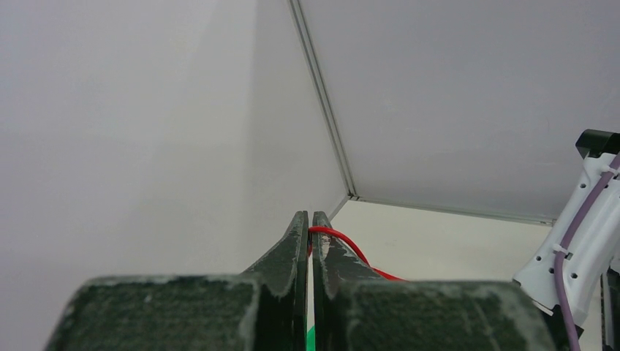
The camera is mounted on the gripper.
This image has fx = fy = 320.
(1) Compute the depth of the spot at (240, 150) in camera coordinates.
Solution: About 32.3 inches.
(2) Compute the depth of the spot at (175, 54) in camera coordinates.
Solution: About 26.3 inches.
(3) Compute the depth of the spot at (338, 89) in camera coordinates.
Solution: About 39.9 inches.
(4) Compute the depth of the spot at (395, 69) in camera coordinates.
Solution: About 34.3 inches.
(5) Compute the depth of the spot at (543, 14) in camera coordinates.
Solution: About 25.1 inches.
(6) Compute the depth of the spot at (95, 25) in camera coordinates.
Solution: About 21.9 inches.
